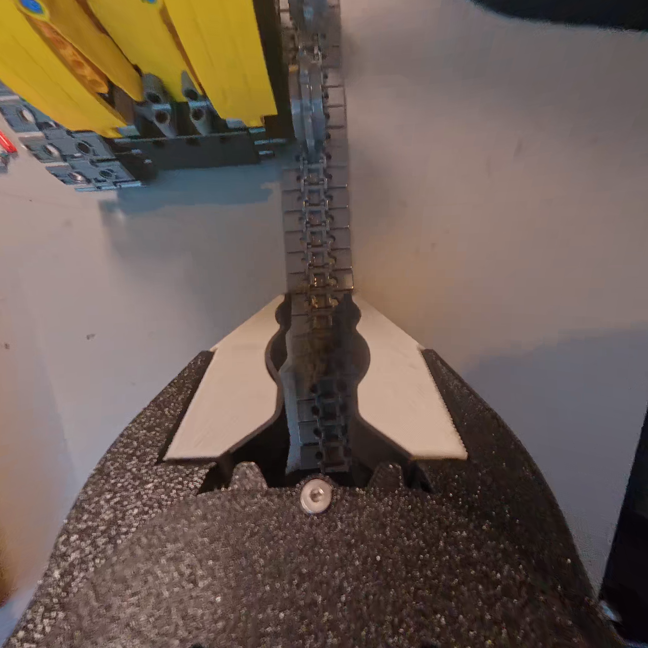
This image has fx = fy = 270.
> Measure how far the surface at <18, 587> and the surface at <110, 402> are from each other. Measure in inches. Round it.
5in
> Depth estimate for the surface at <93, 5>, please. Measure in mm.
82mm
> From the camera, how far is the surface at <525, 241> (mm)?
157mm
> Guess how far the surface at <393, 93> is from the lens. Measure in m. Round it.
0.16m
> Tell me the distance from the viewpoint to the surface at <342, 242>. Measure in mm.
159mm
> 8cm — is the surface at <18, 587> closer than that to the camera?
Nope
